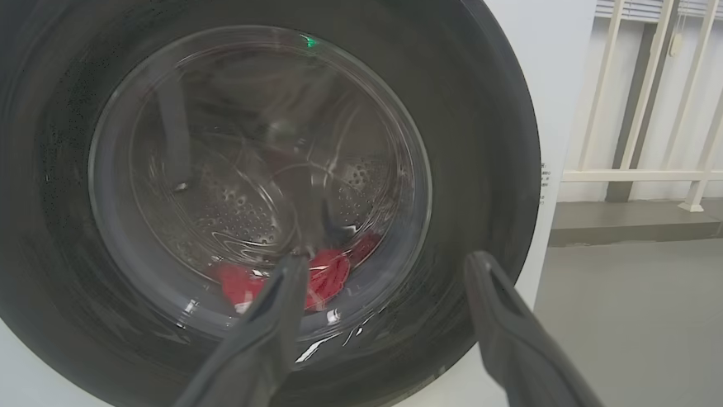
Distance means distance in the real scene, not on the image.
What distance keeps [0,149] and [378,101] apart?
27.9 centimetres

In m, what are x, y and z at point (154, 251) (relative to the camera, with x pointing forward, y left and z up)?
(0.407, 0.203, -0.047)

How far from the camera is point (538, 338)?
7.0 cm

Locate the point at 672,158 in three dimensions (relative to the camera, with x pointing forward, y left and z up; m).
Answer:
(1.384, -1.136, 0.165)

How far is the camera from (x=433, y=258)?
37.7 cm

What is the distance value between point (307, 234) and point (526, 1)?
0.997 feet

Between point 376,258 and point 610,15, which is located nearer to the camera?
point 376,258

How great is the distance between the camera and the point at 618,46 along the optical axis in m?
1.258

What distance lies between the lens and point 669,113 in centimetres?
132.3

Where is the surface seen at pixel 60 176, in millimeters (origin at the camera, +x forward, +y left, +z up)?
(314, 229, 21)

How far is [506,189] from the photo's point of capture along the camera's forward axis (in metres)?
0.343

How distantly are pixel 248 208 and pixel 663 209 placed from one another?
5.365 feet

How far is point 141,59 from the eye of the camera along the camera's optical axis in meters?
0.295

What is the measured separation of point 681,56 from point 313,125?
143.2 centimetres

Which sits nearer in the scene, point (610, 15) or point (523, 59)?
point (523, 59)

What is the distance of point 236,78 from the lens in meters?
0.340

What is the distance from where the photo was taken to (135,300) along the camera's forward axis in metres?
0.369

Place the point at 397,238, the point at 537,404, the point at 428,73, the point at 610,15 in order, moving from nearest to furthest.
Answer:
1. the point at 537,404
2. the point at 428,73
3. the point at 397,238
4. the point at 610,15

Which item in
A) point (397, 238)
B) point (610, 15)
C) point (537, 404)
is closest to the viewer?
point (537, 404)

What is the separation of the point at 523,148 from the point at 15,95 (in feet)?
1.213

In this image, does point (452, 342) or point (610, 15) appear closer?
point (452, 342)

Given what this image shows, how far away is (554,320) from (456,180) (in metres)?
0.737

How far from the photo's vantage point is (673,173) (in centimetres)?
140.2
